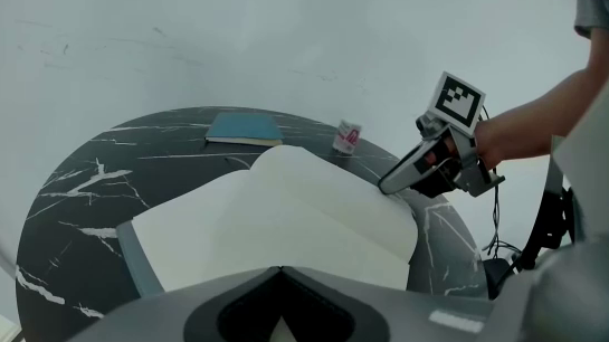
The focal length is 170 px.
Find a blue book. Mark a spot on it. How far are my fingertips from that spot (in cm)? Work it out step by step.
Where the fingertips would meet: at (295, 264), depth ≈ 11.0 cm
Blue book: at (231, 127), depth ≈ 35.1 cm
Forward = object depth - fingertip depth = 35.1 - 11.0 = 24.1 cm
Right of the fingertips ≈ -12.3 cm
Down from the fingertips ≈ -18.4 cm
Straight-line distance = √(forward² + right² + down²) = √(24.1² + (-12.3)² + (-18.4)²) = 32.7 cm
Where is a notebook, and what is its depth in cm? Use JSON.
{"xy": [296, 209], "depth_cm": 17.3}
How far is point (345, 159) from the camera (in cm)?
35.4
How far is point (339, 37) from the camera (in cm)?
47.3
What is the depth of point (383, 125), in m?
0.563
